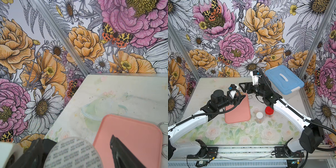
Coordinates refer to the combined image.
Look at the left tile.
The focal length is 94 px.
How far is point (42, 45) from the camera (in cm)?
62.4
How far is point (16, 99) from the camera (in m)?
0.573
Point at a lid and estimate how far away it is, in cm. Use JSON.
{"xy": [73, 152], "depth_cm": 8.8}
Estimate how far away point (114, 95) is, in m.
0.528
